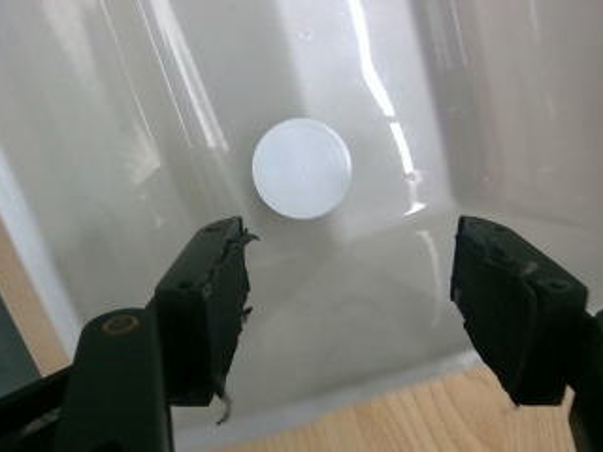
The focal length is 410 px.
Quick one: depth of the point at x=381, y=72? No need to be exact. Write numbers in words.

Twenty-one centimetres

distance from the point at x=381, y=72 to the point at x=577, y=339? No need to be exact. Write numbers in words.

Seventeen centimetres

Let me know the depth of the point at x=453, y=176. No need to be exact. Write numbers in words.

Twenty-two centimetres

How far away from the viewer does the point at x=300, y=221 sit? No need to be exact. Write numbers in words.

Twenty-two centimetres

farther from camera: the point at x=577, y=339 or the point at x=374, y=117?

The point at x=374, y=117

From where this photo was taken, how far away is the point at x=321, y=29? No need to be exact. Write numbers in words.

Twenty centimetres

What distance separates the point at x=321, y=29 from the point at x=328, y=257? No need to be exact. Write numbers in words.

Twelve centimetres

